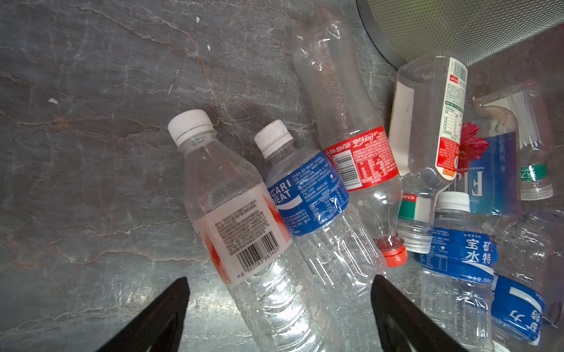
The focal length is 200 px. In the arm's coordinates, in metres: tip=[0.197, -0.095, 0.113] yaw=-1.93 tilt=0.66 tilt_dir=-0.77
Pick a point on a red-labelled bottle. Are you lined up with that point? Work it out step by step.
Red-labelled bottle: pixel (360, 158)
Where the gripper would land if it went straight down: (258, 262)
Offset right in the picture ≈ 0.094 m
Offset up in the picture ≈ 0.076 m
Picture right, in the arm's axes = (cos(yaw), sin(yaw)) = (cos(-1.93), sin(-1.93)) = (-0.352, -0.936)
Picture up, in the arm's axes = (-sin(yaw), cos(yaw)) = (0.936, -0.352)
Move = offset right × picture right + offset up × picture up = 0.094 × (-0.352, -0.936) + 0.076 × (0.936, -0.352) = (0.038, -0.115) m
Goal = tip + move = (0.197, -0.095) + (0.038, -0.115) = (0.235, -0.210) m
Distance to move = √(0.038² + (-0.115)²) = 0.121 m
Lined up (within 0.02 m)? 0.121 ≥ 0.02, so no
